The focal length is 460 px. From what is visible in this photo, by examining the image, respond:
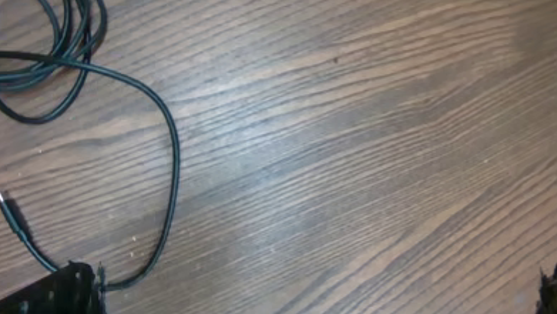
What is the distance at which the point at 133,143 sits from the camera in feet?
1.131

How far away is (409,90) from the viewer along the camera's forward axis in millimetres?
380

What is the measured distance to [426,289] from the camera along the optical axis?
14.42 inches

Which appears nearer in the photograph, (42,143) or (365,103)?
(42,143)

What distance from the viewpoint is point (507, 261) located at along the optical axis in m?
0.379

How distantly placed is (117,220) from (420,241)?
230 mm

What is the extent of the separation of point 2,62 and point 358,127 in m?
0.261

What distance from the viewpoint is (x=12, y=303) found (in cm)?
8.0

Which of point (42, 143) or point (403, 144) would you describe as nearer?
point (42, 143)

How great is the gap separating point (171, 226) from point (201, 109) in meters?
0.087

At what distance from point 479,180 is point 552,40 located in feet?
0.518

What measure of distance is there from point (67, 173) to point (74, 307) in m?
0.266

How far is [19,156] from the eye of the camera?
334 millimetres

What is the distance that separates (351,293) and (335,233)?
47 millimetres

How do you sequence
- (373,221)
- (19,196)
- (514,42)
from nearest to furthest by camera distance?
(19,196) → (373,221) → (514,42)

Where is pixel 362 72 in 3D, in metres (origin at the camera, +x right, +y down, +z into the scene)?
(0.070, -0.070, 0.375)

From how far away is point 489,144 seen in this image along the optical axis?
386mm

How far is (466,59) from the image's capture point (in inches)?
15.36

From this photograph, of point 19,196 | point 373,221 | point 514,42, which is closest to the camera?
point 19,196

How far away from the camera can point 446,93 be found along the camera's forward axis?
384 mm

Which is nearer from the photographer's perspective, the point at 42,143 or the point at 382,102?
the point at 42,143

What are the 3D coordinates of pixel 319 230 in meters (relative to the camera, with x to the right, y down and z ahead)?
(0.033, 0.056, 0.359)

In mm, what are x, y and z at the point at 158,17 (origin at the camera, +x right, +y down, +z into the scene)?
(-90, -106, 355)
